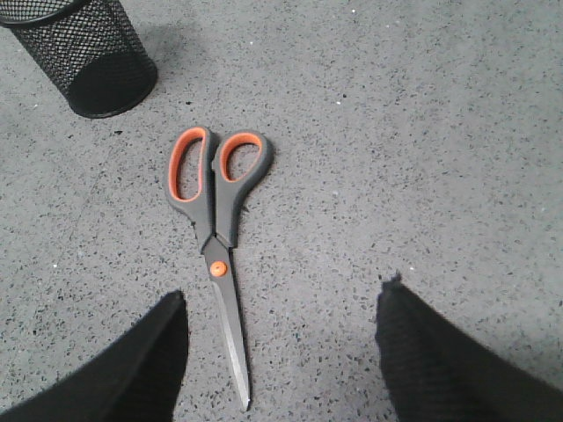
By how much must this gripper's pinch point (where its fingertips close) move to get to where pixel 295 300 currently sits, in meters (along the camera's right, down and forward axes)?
(0.005, 0.027, 0.139)

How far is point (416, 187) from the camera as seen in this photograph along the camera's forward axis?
0.284 metres

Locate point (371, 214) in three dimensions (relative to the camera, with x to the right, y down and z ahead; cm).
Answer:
(5.6, 0.8, 27.8)

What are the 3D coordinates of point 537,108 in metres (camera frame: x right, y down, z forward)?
(0.176, -0.065, 0.303)

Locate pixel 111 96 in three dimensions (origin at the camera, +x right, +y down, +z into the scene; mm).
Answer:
(-146, -89, 365)

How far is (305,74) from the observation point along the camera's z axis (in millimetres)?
361

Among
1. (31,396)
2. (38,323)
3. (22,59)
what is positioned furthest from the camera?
(22,59)

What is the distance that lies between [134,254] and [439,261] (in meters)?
0.195

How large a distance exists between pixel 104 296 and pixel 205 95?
18.2 cm

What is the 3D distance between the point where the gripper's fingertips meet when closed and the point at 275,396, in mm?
133

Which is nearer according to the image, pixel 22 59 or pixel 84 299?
pixel 84 299

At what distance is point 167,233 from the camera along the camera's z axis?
0.296 metres

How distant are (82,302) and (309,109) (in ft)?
0.692

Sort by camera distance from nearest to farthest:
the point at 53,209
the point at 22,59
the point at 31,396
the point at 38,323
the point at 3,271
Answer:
the point at 31,396 < the point at 38,323 < the point at 3,271 < the point at 53,209 < the point at 22,59

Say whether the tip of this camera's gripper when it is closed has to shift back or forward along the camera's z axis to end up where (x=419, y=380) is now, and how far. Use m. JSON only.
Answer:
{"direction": "back", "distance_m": 0.030}

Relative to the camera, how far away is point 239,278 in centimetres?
26.9

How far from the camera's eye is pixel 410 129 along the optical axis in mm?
311

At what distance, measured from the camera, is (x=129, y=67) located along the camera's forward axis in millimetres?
360

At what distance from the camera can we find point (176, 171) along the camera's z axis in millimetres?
319

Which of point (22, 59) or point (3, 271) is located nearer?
point (3, 271)

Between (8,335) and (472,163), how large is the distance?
31.8 centimetres

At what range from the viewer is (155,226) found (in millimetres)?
300

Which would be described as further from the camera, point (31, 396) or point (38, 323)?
point (38, 323)

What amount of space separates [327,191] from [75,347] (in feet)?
0.607

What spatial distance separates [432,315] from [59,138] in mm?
357

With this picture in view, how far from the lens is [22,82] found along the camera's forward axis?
0.415 m

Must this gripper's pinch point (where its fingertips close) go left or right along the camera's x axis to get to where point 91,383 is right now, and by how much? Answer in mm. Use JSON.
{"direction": "left", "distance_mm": 33}
